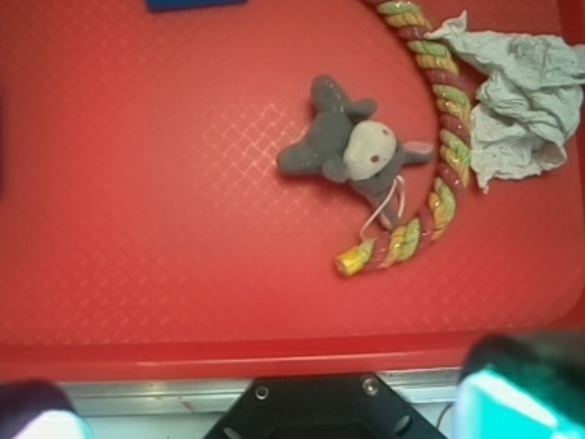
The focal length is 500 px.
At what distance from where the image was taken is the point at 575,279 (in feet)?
0.987

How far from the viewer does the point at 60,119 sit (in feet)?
0.972

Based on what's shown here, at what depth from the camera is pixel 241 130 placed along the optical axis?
301mm

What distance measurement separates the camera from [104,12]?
0.998 feet

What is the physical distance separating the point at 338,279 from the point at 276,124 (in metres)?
0.100

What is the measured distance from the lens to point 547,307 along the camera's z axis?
11.77 inches

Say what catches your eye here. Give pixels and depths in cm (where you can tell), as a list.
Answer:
- white rag (520, 98): 29.4 cm
- grey plush mouse (351, 144): 26.4 cm
- rope (445, 104)

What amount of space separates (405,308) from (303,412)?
85mm

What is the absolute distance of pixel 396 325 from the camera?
295 mm

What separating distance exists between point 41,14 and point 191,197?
5.86 inches

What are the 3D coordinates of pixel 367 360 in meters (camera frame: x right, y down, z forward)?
(0.042, 0.078, 0.277)

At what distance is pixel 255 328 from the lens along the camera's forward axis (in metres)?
0.290

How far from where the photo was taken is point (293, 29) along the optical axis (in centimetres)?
30.9

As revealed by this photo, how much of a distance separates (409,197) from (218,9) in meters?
0.163

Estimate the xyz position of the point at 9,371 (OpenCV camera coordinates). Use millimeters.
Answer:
(-159, 85, 270)
